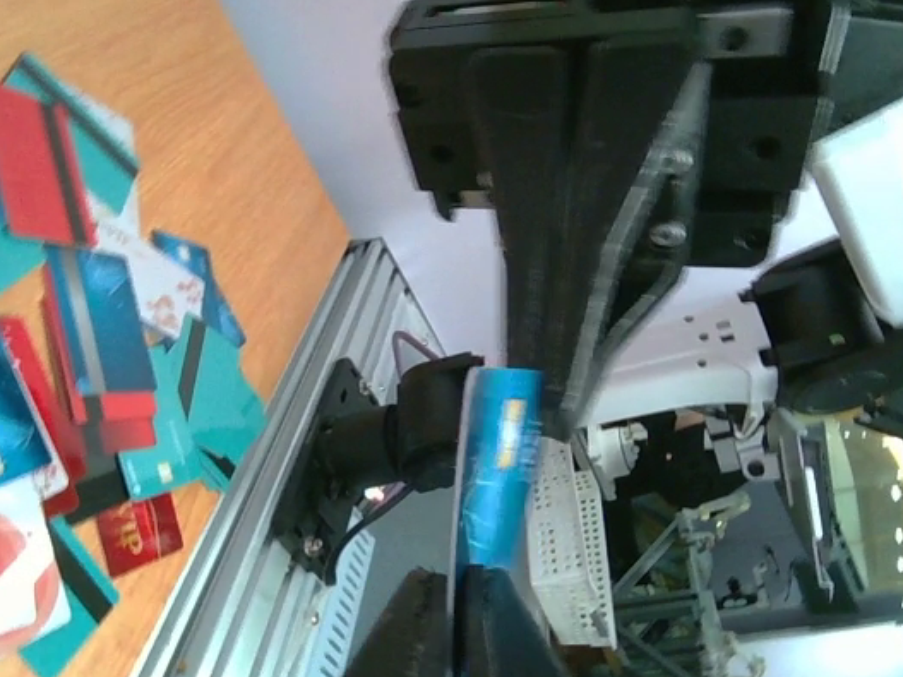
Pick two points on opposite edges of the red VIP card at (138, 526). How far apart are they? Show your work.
Actual size ≈ 3.4 cm
Edges: (132, 502), (148, 563)
Size in pixels = √((148 − 132)² + (563 − 502)²) = 63 px
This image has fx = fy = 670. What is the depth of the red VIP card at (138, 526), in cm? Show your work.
Depth = focal length × actual size ÷ size in pixels = 670 × 3.4 ÷ 63 = 36.2 cm
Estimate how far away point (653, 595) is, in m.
3.443
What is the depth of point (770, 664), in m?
3.386
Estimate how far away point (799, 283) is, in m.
0.415
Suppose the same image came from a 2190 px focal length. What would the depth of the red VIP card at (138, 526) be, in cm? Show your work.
Depth = focal length × actual size ÷ size in pixels = 2190 × 3.4 ÷ 63 = 118.2 cm
